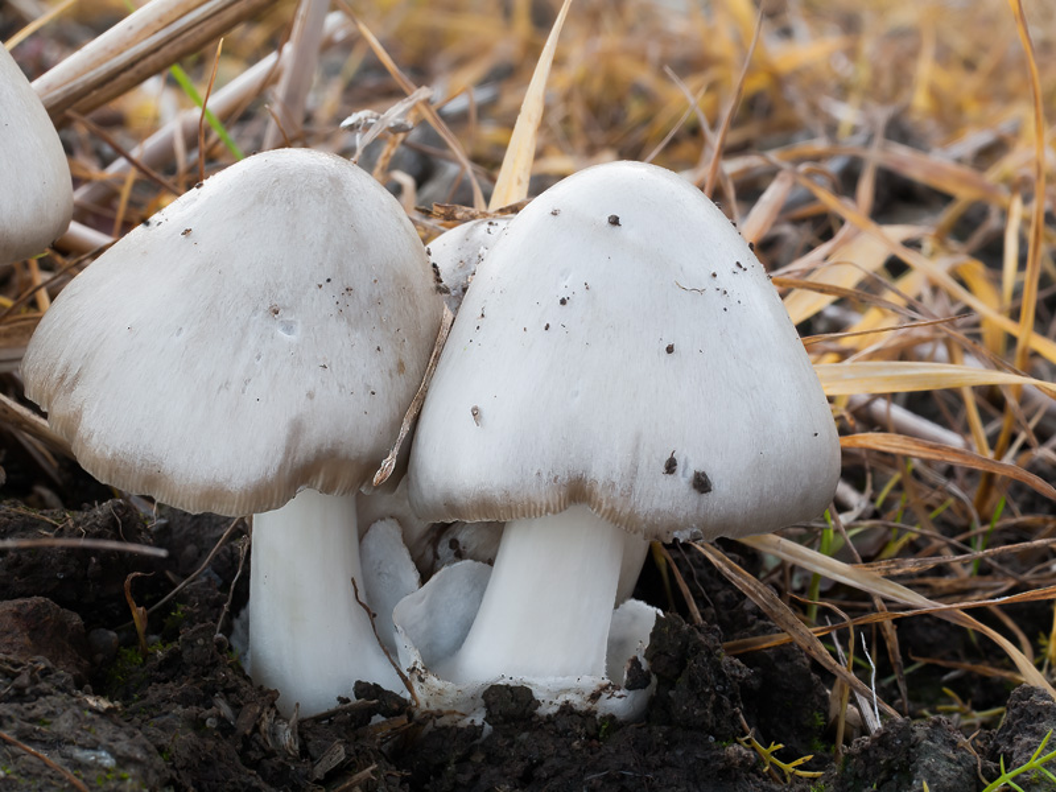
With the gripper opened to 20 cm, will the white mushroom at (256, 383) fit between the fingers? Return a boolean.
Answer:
true
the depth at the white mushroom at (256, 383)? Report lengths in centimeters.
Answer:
24.0 cm
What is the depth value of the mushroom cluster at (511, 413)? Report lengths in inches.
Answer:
9.6 in
